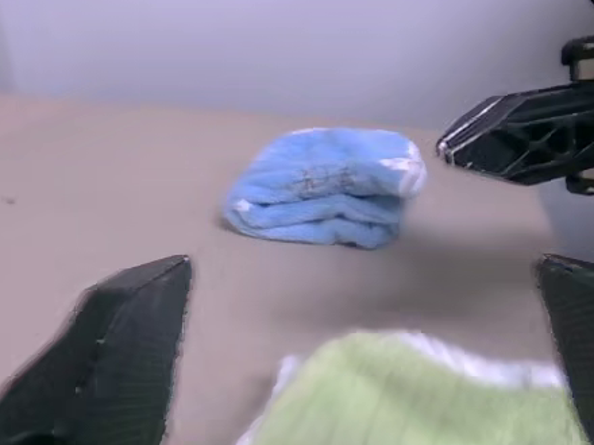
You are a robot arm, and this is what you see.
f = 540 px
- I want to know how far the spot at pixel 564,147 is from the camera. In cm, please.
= 17.6
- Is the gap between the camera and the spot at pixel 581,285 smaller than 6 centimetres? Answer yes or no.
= no
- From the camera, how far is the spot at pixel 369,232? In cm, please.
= 38.6
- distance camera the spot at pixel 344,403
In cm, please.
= 21.8
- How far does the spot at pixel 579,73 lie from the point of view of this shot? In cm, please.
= 18.9
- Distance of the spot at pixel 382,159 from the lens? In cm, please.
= 38.2
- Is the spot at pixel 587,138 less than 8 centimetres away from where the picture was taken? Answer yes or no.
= no
